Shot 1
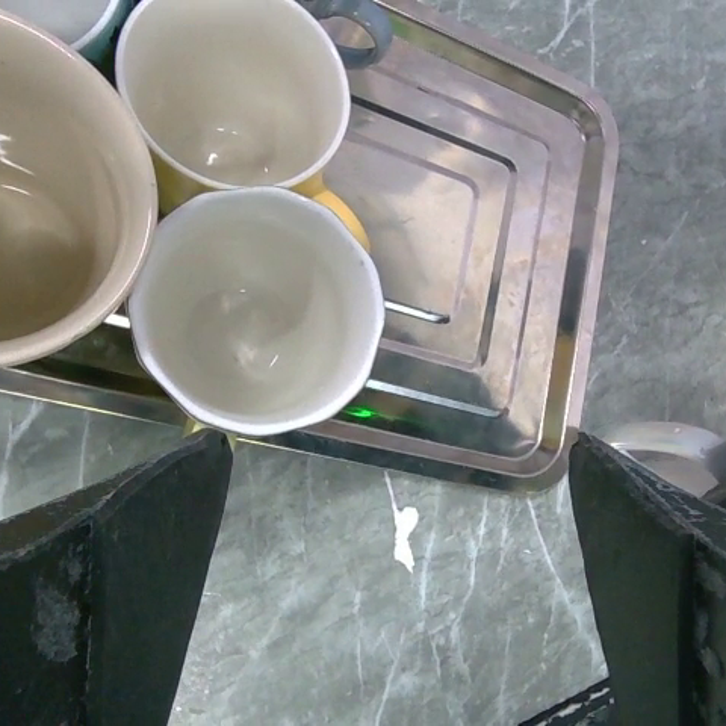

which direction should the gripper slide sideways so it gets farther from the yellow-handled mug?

right

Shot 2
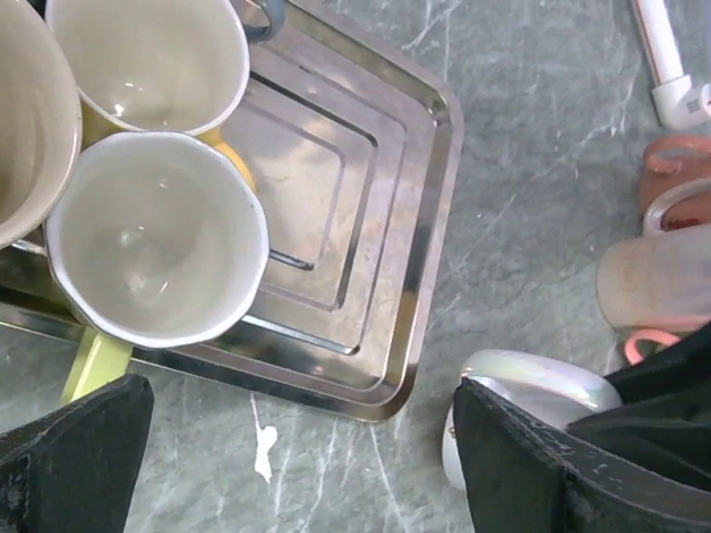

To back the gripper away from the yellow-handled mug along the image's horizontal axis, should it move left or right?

right

